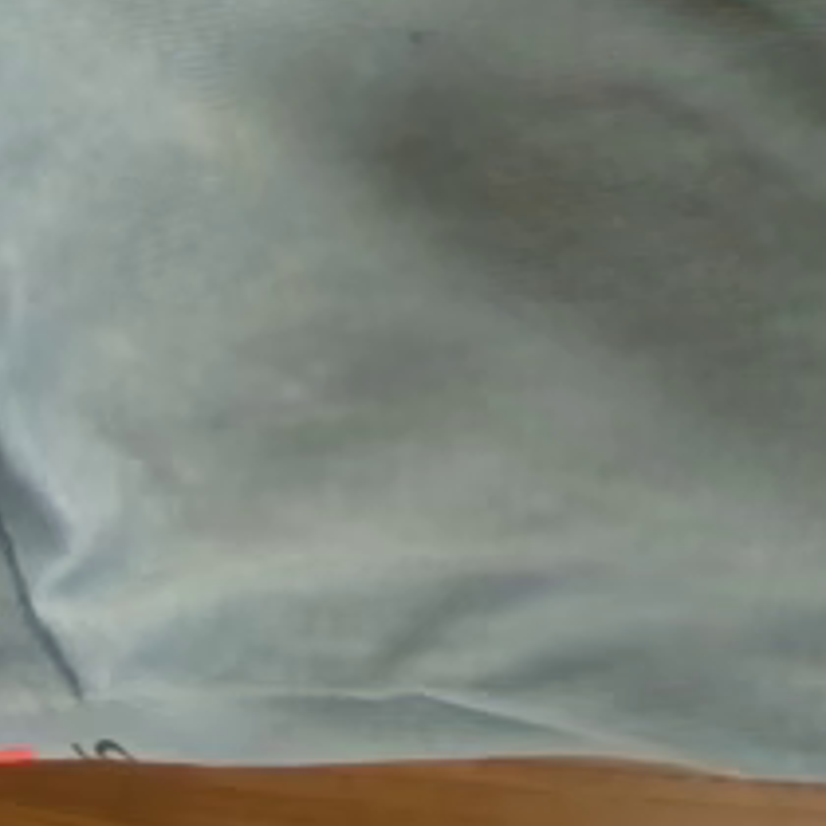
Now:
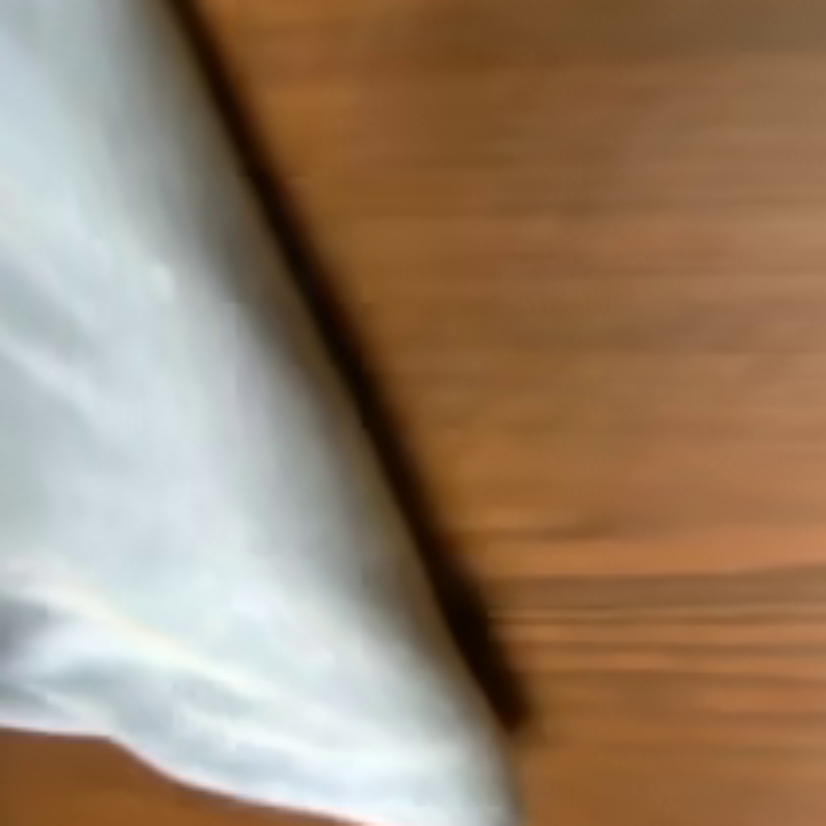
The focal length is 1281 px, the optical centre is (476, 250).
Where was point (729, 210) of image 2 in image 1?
out of view
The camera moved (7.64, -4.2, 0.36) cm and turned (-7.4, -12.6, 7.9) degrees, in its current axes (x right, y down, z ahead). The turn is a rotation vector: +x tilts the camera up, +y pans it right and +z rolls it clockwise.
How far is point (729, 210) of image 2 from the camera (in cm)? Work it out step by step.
Match in image 1: out of view, so can't triangulate
Depth ≈ 15.1 cm
